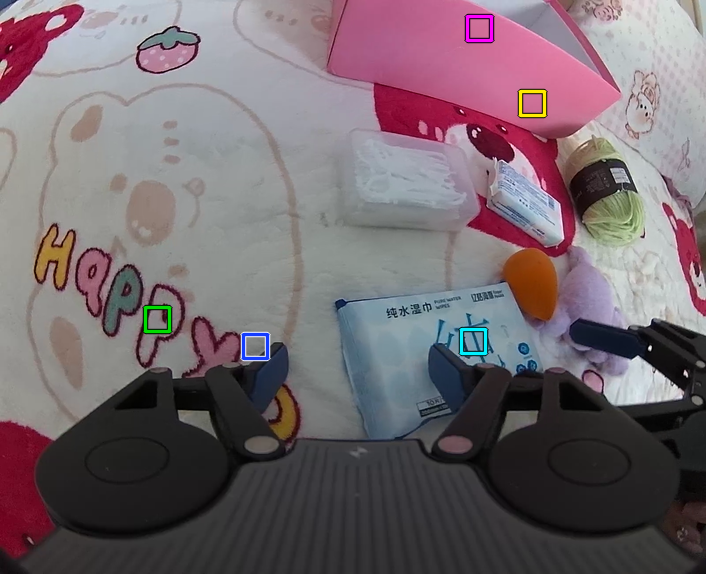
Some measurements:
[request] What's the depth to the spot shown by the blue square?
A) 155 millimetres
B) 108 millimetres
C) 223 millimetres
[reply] A
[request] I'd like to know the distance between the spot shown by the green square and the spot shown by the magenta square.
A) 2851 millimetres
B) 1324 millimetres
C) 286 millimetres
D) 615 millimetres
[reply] C
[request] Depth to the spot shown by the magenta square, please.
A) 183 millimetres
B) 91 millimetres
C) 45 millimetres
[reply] A
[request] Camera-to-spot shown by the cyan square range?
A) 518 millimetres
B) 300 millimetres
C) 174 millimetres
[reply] C
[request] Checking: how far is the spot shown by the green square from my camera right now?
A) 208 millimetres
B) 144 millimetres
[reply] B
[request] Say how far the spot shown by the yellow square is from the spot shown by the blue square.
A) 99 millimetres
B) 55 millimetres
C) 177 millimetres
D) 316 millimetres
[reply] D
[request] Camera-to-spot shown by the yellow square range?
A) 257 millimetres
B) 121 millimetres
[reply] A
